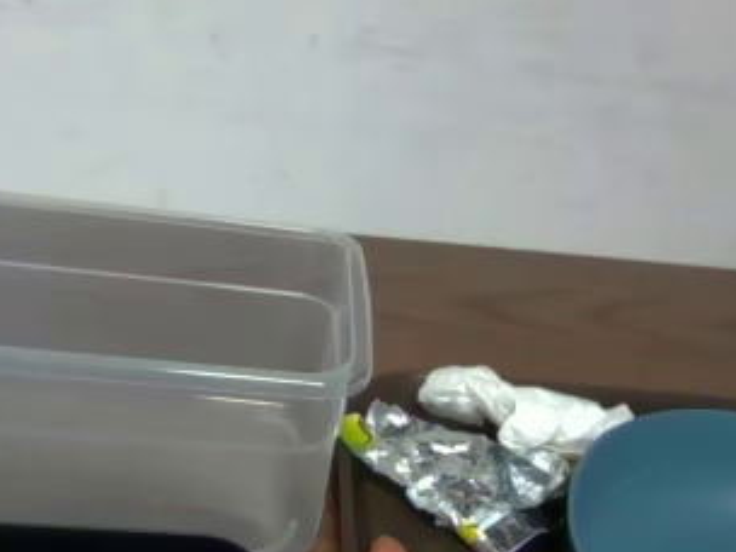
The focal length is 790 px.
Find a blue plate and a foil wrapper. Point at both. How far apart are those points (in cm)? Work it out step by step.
Blue plate: at (729, 502), depth ≈ 36.5 cm
Foil wrapper: at (475, 483), depth ≈ 34.9 cm
Gap across the image ≈ 12.2 cm
Depth gap = 36.5 − 34.9 = 1.6 cm
Total distance = √(gap across the image² + depth gap²) = √(12.2² + 1.6²) = 12.3 cm
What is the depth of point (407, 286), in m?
0.555
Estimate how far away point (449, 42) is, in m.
0.551
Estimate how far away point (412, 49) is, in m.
0.551
